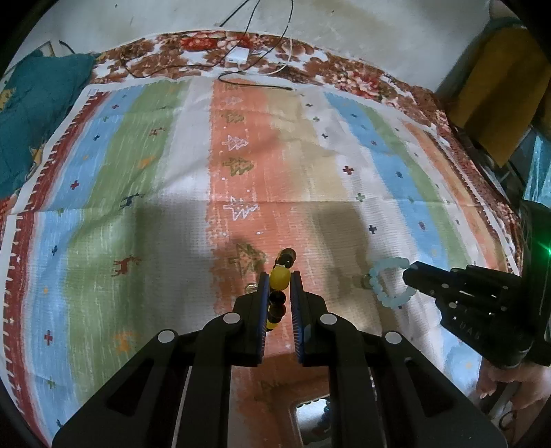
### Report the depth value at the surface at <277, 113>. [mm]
402 millimetres

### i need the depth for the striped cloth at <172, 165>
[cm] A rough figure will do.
27 centimetres

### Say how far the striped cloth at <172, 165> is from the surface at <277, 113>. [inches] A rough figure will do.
10 inches

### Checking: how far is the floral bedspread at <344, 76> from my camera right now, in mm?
636 millimetres

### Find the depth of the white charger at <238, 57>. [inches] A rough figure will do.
20 inches

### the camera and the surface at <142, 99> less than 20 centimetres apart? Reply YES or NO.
NO

